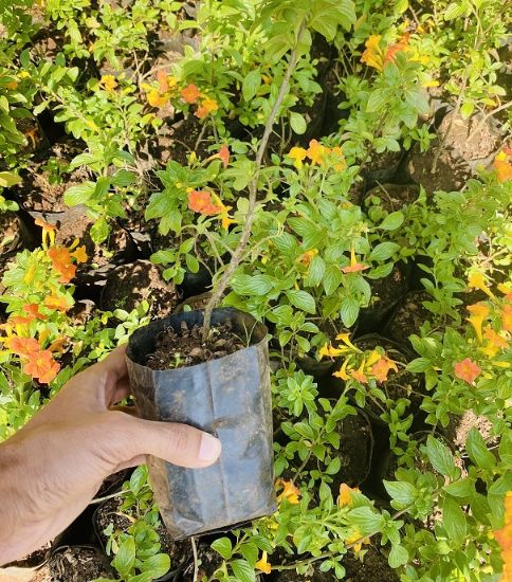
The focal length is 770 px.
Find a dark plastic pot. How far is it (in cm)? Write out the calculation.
Location: (216, 414)
Edges: (199, 312), (222, 528)
Span in the image = sqrt((222 - 199)^2 + (528 - 312)^2) = 217 px
True span: about 14.4 cm
Depth = focal length * true span / span in the image = 770 * 14.4 / 217 = 51.1 cm
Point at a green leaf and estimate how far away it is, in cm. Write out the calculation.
Location: (454, 521)
Edges: (448, 497), (459, 544)
Span in the image = sqrt((459 - 448)^2 + (544 - 497)^2) = 48 px
True span: about 3.1 cm
Depth = focal length * true span / span in the image = 770 * 3.1 / 48 = 49.7 cm
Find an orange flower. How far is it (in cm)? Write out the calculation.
Location: (477, 316)
Edges: (478, 303), (478, 340)
Span in the image = 340 - 303 = 37 px
True span: about 3.0 cm
Depth = focal length * true span / span in the image = 770 * 3.0 / 37 = 62.4 cm
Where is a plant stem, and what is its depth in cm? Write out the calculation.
Location: (251, 193)
Edges: (203, 339), (302, 24)
Span in the image = sqrt((302 - 203)^2 + (339 - 24)^2) = 330 px
True span: about 20.4 cm
Depth = focal length * true span / span in the image = 770 * 20.4 / 330 = 47.6 cm
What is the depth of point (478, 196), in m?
0.693
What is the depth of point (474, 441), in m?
0.513
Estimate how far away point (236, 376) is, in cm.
49.0
